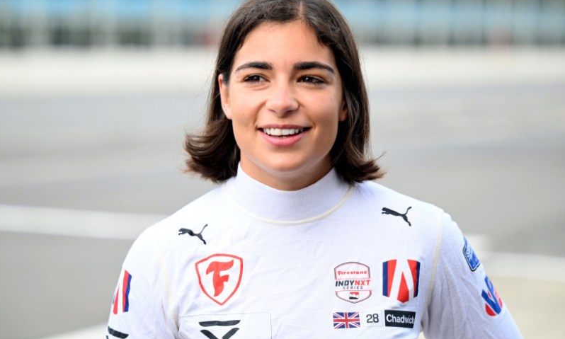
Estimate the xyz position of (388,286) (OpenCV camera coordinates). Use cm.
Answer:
(26, 29, 228)

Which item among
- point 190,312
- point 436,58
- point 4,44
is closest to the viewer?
point 190,312

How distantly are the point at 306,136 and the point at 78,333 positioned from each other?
4596 mm

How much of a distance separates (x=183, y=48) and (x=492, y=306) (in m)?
40.4

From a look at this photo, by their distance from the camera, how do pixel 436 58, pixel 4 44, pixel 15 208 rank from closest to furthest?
pixel 15 208, pixel 4 44, pixel 436 58

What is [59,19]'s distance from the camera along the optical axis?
36129mm

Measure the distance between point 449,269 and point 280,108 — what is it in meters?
0.62

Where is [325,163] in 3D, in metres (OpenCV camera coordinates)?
(0.12, -0.02, 2.47)

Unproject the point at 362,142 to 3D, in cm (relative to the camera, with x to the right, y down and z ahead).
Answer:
(22, -7, 256)

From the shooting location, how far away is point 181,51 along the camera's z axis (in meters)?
42.1

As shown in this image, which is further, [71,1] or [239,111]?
[71,1]

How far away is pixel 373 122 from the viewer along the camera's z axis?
2213 cm

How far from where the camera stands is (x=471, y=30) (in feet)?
199

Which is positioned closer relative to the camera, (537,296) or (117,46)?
(537,296)

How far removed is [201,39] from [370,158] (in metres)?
41.1

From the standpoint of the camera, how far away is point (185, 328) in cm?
227

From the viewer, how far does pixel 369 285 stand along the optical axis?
2.27 m

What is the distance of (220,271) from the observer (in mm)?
2260

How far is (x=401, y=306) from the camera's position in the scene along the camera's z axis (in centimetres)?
230

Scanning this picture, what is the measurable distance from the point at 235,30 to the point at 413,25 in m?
54.6

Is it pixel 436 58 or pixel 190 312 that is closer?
pixel 190 312

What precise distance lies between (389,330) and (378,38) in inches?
2029

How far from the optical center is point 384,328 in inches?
88.9
